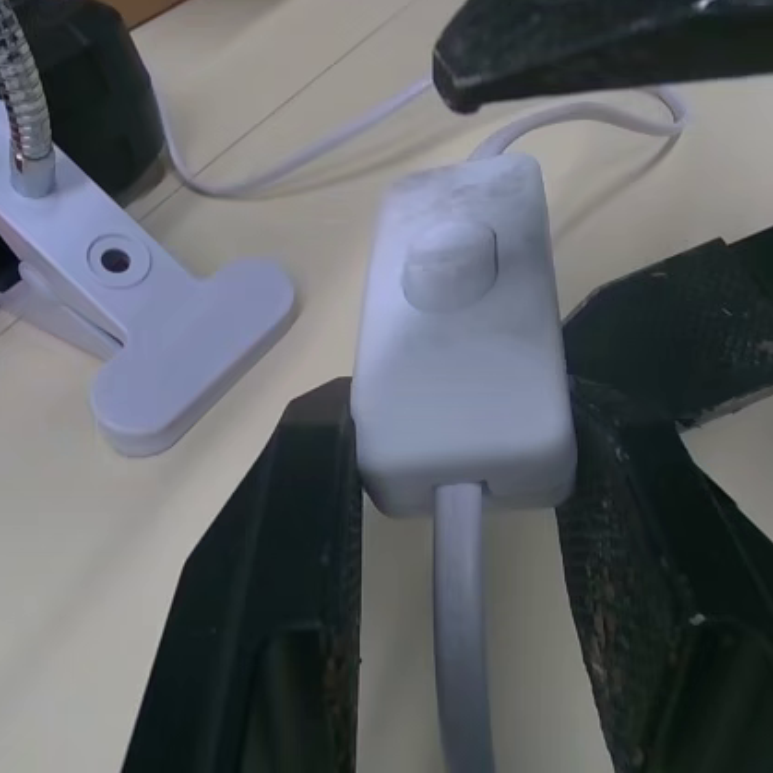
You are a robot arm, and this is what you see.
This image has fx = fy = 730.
I'm about to grab the switch. How wide is it in mm?
26 mm.
Could you estimate how far the switch is from the camera in mm?
89 mm.
